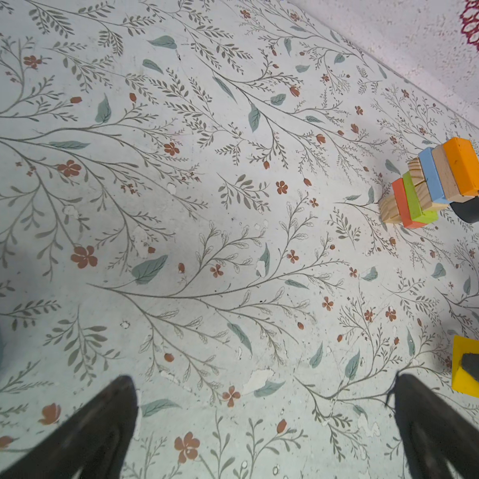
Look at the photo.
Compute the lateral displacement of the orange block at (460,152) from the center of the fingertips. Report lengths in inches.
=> right by 8.0
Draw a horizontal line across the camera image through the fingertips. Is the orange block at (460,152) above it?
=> yes
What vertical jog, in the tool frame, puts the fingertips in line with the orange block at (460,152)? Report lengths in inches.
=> up by 1.4
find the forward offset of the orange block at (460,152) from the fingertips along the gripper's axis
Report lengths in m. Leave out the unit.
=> 0.225
